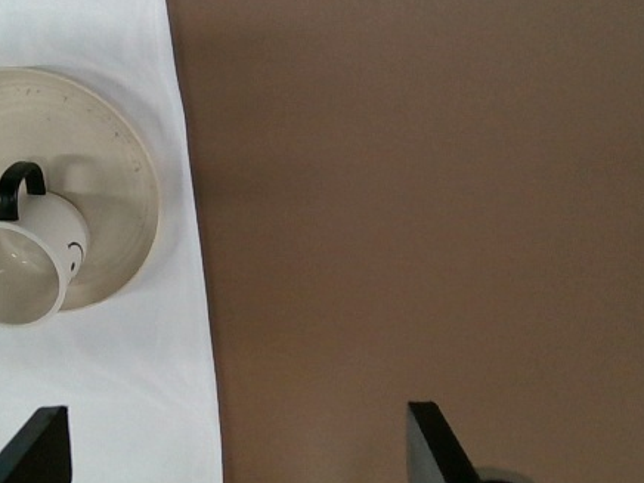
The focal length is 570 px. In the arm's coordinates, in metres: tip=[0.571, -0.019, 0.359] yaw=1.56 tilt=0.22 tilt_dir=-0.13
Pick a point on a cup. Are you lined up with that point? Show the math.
Cup: at (12, 263)
Going straight down, the gripper lands at: (271, 138)
Gap right in the picture ≈ -0.245 m
Gap up in the picture ≈ -0.117 m
Picture right, in the arm's axes = (cos(yaw), sin(yaw)) = (cos(1.56), sin(1.56)) = (0.011, 1.000)
Picture up, in the arm's axes = (-sin(yaw), cos(yaw)) = (-1.000, 0.011)
Move = gap right × picture right + gap up × picture up = -0.245 × (0.011, 1.000) + (-0.117) × (-1.000, 0.011) = (0.114, -0.246) m
New position = tip + move = (0.571, -0.019) + (0.114, -0.246) = (0.685, -0.265) m
Distance to move = √(0.114² + (-0.246)²) = 0.271 m
Lined up (within 0.02 m)? 0.271 ≥ 0.02, so no
